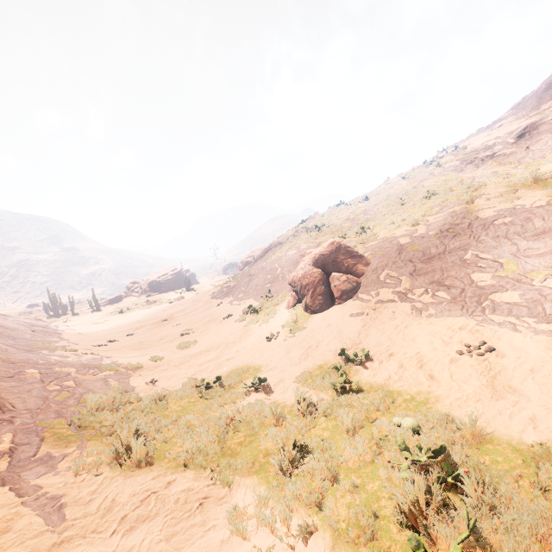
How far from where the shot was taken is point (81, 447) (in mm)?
4988

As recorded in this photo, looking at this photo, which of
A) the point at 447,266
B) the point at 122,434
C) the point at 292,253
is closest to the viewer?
the point at 122,434

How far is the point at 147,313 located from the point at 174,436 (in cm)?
2579

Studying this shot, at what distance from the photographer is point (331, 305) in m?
11.8

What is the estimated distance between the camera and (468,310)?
25.8ft

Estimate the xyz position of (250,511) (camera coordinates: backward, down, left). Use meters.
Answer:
(-3.83, 3.27, 0.35)

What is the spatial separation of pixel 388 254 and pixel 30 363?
13398 millimetres

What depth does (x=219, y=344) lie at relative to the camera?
12453 mm

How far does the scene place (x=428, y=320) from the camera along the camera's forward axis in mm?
8266

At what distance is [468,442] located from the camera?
167 inches

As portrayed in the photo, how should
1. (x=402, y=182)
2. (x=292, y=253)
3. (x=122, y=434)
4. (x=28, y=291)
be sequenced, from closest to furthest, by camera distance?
1. (x=122, y=434)
2. (x=292, y=253)
3. (x=402, y=182)
4. (x=28, y=291)

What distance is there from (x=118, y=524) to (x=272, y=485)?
2.12 meters

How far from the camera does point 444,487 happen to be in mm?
3699

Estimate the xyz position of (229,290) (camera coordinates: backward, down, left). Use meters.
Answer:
(-25.17, 1.30, 4.21)

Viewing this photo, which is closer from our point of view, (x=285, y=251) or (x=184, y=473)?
(x=184, y=473)

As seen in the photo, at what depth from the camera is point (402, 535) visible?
3.25 metres

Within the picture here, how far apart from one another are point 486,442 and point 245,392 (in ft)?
17.0

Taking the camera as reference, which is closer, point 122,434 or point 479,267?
point 122,434

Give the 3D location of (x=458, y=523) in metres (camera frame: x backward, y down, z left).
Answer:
(-3.22, 2.89, -2.13)

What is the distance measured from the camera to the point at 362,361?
7.54m

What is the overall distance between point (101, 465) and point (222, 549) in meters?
2.53

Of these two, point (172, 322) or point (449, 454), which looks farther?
point (172, 322)

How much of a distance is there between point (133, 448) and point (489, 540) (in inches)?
197
